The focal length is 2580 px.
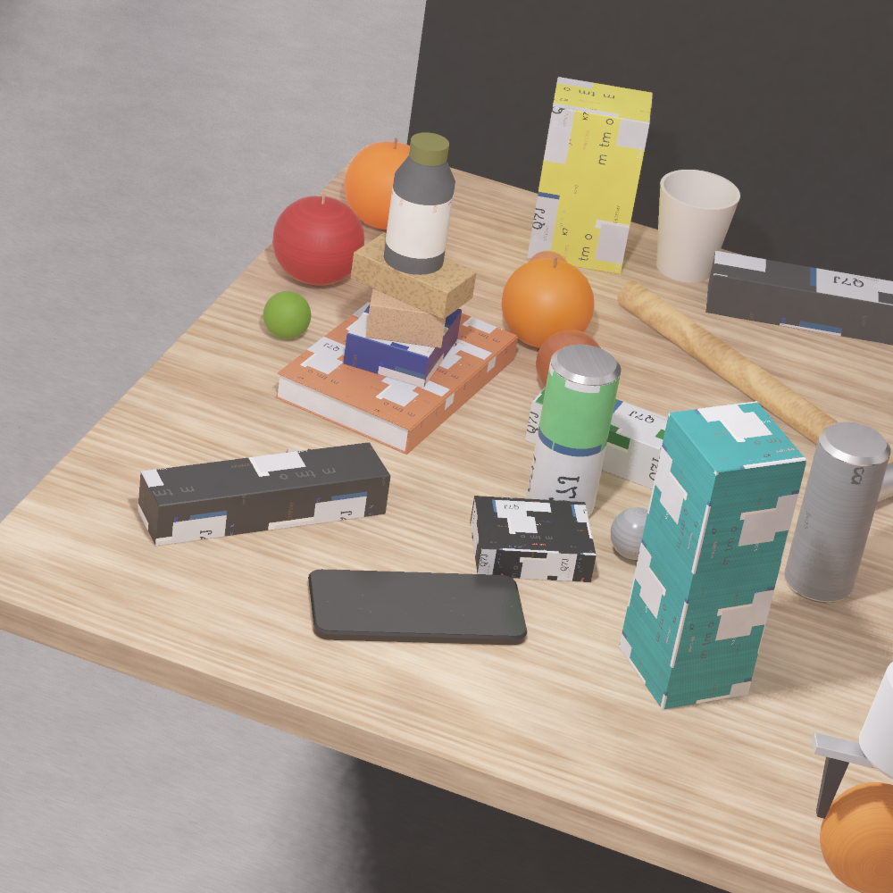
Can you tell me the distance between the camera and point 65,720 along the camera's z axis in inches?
109.73

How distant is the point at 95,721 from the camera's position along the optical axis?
279.2 cm

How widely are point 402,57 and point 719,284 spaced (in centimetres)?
206.7

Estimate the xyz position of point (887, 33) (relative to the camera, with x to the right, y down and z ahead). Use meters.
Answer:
(0.404, -0.379, 2.365)

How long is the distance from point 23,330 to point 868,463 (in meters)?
1.78

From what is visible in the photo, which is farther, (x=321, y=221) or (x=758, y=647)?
(x=321, y=221)

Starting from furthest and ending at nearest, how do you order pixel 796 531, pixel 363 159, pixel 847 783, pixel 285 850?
1. pixel 285 850
2. pixel 363 159
3. pixel 796 531
4. pixel 847 783

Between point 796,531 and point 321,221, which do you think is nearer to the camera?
point 796,531

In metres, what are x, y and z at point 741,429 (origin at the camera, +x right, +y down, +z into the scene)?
(0.199, -0.011, 1.736)

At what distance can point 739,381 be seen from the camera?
2152 millimetres

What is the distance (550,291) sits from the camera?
7.006 ft

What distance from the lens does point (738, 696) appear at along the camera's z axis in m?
1.83

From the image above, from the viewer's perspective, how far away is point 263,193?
3797 millimetres

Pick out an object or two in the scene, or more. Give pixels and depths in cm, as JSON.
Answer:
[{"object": "ball", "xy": [287, 314], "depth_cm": 211.5}]

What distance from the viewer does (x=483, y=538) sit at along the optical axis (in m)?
1.90

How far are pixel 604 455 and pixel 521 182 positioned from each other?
2.238ft

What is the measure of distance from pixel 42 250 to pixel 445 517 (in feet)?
5.73

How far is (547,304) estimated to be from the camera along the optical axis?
213.4cm
